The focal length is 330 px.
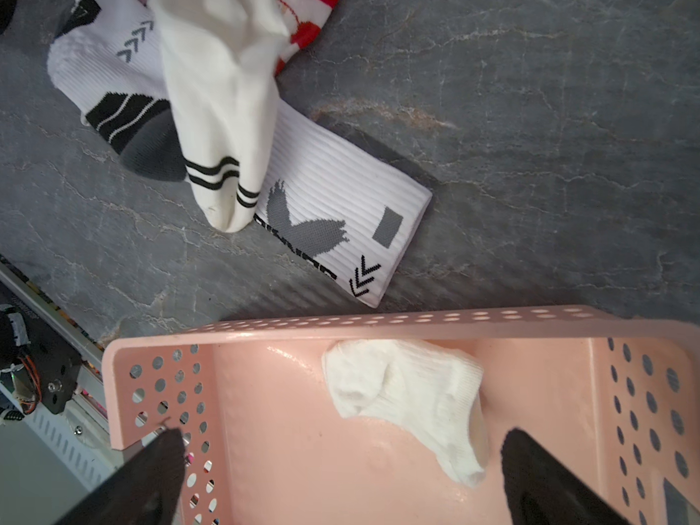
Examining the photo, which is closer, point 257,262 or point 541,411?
point 541,411

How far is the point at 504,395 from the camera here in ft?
0.676

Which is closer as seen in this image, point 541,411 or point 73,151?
point 541,411

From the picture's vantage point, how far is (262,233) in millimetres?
257

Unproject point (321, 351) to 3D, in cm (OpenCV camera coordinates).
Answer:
(-2.1, 6.1, 24.3)

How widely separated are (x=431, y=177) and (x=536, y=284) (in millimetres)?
87

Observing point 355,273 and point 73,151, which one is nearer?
point 355,273

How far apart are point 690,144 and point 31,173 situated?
0.545 metres

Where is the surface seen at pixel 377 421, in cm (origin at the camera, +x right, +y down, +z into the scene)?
(1.9, 10.3, 23.2)

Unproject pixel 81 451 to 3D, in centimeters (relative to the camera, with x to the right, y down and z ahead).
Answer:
(-28.4, 18.7, 34.3)

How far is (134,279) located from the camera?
0.305 metres

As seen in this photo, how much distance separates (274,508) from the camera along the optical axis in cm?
26.5

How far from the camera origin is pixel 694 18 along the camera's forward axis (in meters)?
0.173

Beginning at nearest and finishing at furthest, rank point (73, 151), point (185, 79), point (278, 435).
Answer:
1. point (185, 79)
2. point (278, 435)
3. point (73, 151)

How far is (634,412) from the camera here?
156mm

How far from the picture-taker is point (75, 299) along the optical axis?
0.335m

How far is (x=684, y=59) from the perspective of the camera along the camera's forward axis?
0.175 metres

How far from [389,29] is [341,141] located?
7.2 cm

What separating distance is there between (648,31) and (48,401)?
22.29 inches

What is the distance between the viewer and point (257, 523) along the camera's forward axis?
0.889 feet

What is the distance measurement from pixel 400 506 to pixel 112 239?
0.327 meters

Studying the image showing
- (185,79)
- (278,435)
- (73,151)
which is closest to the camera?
(185,79)

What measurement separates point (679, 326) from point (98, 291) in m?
0.415
